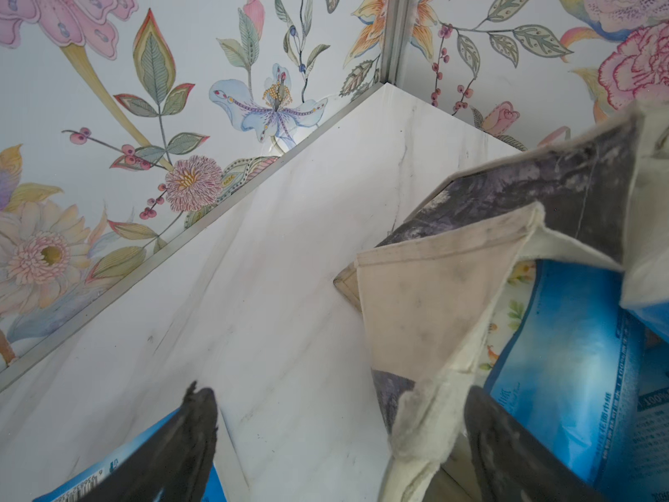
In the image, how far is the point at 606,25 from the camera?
1.194ft

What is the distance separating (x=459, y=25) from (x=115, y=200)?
0.60 m

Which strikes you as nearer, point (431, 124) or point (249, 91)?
point (249, 91)

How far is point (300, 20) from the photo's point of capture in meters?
0.41

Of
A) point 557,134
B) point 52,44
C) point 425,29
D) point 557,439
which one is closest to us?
point 557,439

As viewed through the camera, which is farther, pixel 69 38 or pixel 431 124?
pixel 431 124

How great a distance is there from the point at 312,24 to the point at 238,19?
5.08 inches

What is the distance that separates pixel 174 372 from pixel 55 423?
4.83 inches

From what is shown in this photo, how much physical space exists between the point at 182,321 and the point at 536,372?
0.37 metres

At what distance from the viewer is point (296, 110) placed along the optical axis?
0.51 meters

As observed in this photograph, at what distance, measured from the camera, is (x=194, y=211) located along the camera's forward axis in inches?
17.64

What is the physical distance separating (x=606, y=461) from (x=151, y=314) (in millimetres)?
438

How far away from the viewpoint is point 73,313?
0.39m

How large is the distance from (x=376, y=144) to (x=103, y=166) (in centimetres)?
39.3

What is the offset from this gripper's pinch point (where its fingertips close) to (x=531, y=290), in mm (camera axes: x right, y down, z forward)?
(128, -24, 87)

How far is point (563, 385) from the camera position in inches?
6.08

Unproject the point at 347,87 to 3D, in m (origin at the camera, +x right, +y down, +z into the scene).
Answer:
(0.027, -0.314, 0.569)

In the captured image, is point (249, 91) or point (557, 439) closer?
point (557, 439)

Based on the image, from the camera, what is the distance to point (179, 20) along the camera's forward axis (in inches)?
12.05

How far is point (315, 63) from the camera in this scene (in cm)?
47.8

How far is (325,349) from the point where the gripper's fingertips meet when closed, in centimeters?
25.5

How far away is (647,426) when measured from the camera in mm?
175

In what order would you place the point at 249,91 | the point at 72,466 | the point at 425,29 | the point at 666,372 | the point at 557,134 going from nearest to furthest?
1. the point at 666,372
2. the point at 72,466
3. the point at 249,91
4. the point at 557,134
5. the point at 425,29

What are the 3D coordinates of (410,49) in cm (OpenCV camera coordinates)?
(15.7, -38.9, 56.9)

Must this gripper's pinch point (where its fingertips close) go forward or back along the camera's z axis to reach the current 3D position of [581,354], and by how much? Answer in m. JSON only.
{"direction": "forward", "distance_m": 0.058}

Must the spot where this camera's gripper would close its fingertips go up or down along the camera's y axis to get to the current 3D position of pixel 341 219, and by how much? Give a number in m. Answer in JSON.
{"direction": "up", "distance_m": 0.093}

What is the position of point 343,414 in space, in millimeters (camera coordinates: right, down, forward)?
(11, 167, 311)
